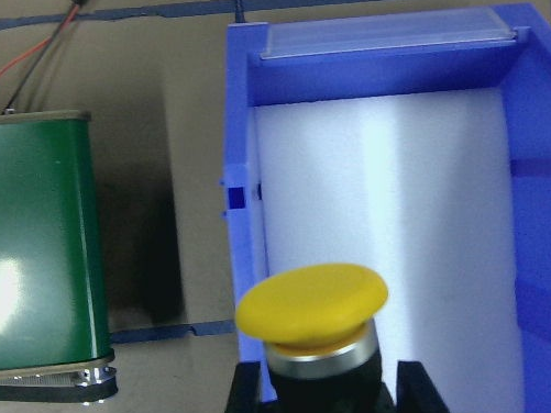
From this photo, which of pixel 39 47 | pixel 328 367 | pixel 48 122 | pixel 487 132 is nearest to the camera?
pixel 328 367

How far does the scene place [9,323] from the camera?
320 mm

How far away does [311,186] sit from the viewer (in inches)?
13.88

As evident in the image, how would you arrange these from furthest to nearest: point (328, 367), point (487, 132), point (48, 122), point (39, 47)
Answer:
point (39, 47) > point (487, 132) > point (48, 122) > point (328, 367)

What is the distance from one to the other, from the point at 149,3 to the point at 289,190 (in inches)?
6.86

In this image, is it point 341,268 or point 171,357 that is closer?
point 341,268

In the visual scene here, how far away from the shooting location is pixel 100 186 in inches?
15.19

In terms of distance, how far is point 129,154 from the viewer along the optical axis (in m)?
0.385

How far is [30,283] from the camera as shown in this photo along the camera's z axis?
32.0 cm

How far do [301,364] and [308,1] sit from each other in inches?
12.44

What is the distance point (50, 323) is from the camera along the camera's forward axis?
0.321m

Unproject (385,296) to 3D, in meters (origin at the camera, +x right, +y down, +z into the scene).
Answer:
(0.029, 0.024, 0.134)

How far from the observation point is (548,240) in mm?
311

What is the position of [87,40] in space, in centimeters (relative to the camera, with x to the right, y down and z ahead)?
(-13.8, -12.3, 38.1)

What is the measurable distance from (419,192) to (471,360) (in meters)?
0.124

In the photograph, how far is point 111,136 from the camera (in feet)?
1.260

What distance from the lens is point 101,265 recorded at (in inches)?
12.96

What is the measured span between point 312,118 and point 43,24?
0.212 m

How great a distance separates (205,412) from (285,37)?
28.1 centimetres

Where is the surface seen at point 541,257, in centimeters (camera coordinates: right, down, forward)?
(16.9, 3.3, 32.0)

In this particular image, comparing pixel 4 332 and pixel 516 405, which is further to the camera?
pixel 516 405

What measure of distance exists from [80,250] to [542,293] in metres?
0.292

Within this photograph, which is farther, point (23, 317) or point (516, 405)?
point (516, 405)
